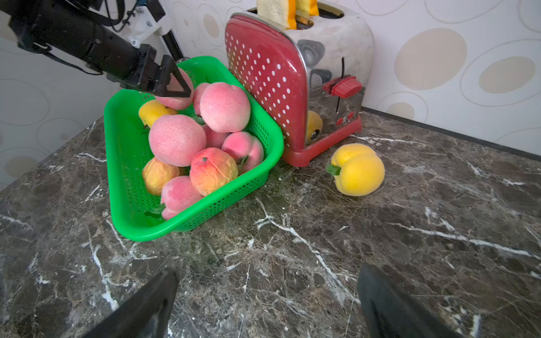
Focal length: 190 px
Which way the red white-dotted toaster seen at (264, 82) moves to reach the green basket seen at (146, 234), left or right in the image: left.
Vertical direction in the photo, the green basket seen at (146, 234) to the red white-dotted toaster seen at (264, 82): up.
